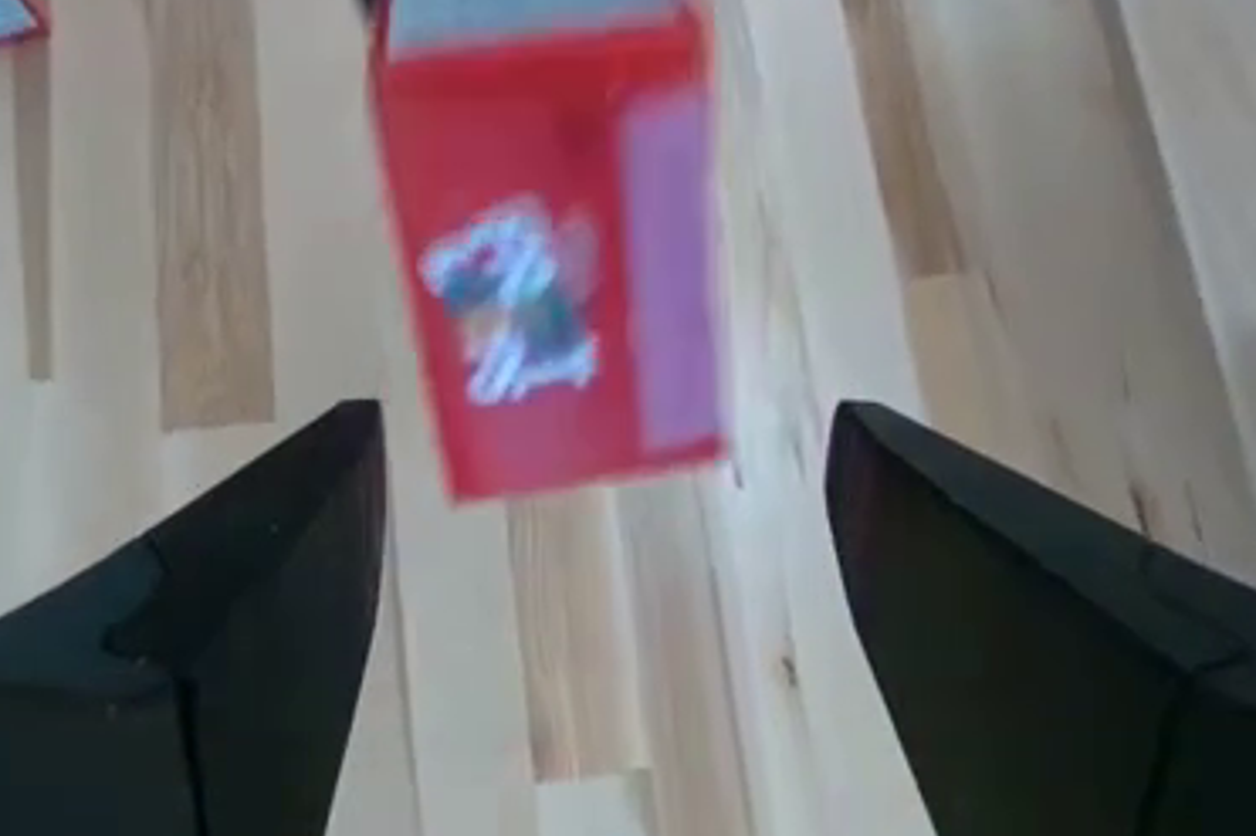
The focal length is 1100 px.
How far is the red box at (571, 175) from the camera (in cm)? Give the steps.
True size ≈ 3.7 cm
Edges: (390, 203), (708, 154)
Apparent size = √((708 - 390)² + (203 - 154)²) = 322 px
Depth = focal length · true size / apparent size = 1100 · 3.7 / 322 = 12.6 cm
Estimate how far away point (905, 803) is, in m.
0.410
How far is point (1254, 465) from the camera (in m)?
0.298
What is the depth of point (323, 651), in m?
0.083
